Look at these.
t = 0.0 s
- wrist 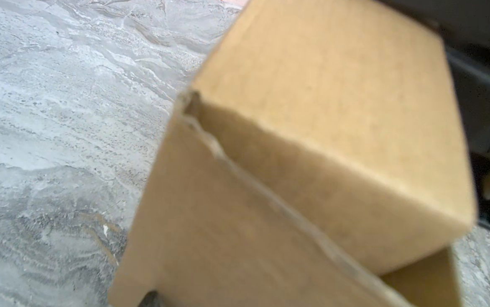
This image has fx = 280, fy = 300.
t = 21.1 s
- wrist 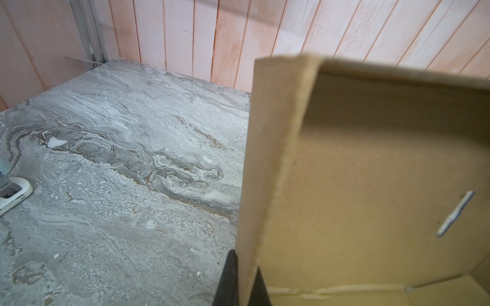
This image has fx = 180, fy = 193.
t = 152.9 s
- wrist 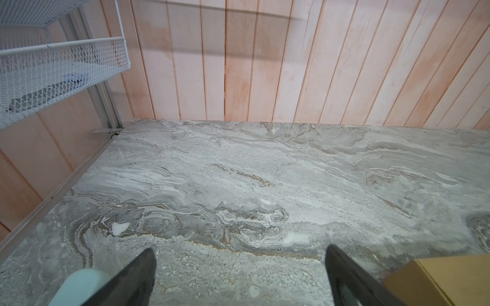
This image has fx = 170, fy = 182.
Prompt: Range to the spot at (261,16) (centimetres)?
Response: Its depth is about 36.2 centimeters.

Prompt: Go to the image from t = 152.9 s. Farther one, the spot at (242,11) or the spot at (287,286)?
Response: I think the spot at (242,11).

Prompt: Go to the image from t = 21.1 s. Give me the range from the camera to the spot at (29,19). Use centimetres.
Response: The spot at (29,19) sits about 32.9 centimeters away.

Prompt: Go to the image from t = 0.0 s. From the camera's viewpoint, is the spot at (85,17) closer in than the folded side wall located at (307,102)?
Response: No

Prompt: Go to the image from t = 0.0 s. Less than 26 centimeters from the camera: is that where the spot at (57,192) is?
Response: Yes

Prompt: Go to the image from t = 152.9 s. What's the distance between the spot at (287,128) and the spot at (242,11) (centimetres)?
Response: Just about 26.5 centimeters.

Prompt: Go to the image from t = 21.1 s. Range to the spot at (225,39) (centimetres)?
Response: 41.4 centimeters.

